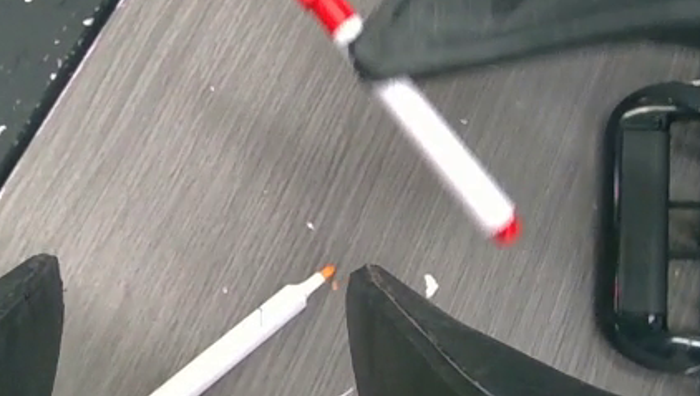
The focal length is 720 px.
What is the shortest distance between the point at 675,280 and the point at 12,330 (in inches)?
13.93

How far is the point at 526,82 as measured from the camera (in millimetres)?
383

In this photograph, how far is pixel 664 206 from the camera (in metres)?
0.365

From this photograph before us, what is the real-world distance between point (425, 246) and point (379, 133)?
2.27 inches

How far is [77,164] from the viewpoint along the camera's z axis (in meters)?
0.302

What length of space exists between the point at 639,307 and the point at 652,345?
1.7 centimetres

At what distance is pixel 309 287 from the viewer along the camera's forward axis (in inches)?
12.66

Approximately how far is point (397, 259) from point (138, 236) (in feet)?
0.394

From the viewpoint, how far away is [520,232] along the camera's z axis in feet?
1.203

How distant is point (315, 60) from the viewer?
0.348 metres

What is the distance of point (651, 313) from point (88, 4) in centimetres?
29.3

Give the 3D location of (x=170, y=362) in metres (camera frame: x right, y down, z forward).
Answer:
(-0.078, 0.071, 0.302)

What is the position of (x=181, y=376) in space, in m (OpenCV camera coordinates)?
(-0.071, 0.076, 0.296)

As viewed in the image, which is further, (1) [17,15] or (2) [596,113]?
(2) [596,113]

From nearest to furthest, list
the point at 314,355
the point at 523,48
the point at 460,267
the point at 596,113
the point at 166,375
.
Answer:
the point at 523,48, the point at 166,375, the point at 314,355, the point at 460,267, the point at 596,113

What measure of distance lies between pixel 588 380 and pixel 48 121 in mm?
279

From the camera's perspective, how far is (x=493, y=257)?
0.360 metres

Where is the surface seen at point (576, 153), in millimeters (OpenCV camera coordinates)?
(110, -23, 384)

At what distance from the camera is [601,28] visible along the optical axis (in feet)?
0.604

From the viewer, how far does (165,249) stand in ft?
1.013

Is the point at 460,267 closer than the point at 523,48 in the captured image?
No

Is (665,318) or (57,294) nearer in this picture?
(57,294)

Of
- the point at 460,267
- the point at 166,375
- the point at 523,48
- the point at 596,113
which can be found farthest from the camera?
the point at 596,113
